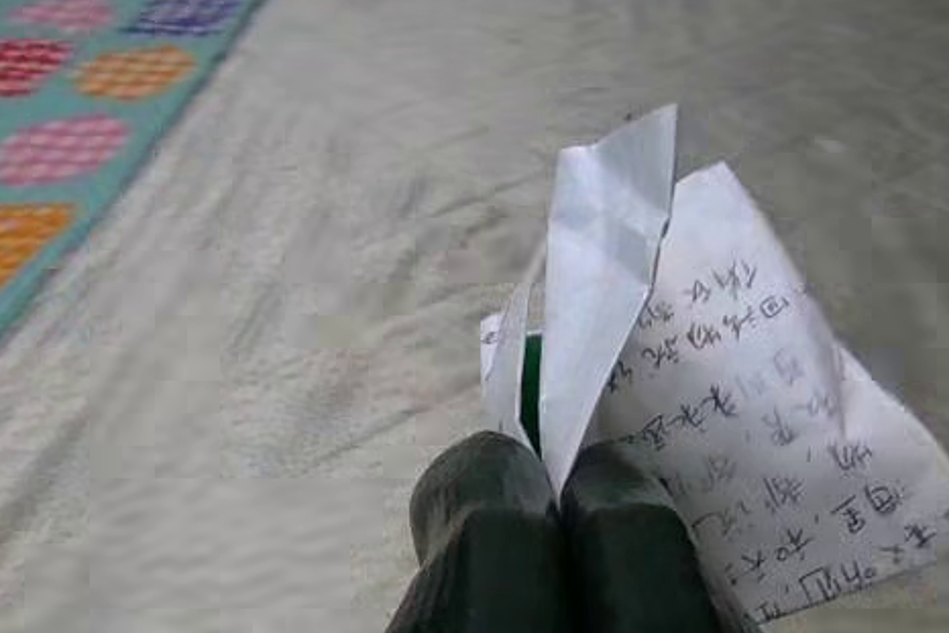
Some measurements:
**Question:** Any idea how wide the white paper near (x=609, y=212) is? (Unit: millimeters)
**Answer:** 12 millimeters

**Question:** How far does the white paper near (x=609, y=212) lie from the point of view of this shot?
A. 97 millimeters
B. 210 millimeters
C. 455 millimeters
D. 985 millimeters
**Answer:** A

